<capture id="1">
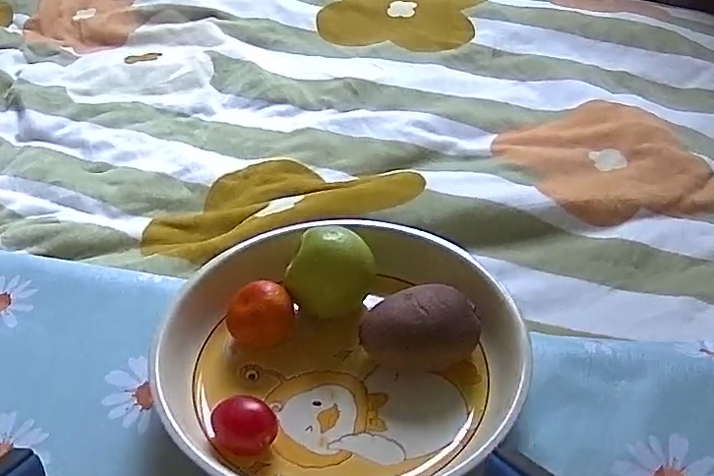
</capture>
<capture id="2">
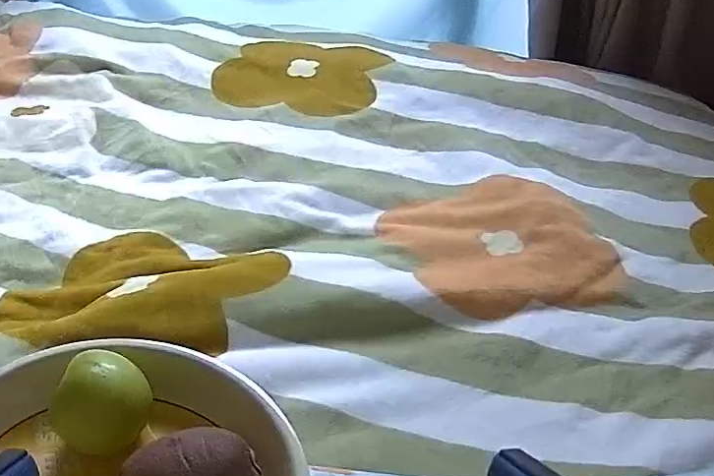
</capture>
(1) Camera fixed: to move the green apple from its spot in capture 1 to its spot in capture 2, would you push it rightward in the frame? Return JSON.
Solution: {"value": "no"}
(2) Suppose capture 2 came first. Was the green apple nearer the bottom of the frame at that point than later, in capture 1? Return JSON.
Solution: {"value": "yes"}
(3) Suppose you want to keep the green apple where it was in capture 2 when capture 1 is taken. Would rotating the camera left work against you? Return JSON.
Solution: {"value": "yes"}
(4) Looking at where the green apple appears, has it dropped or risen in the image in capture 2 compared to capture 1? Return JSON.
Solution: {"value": "dropped"}
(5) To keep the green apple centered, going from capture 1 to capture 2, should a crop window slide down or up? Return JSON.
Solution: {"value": "down"}
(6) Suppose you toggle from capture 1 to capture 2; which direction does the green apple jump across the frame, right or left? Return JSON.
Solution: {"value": "left"}
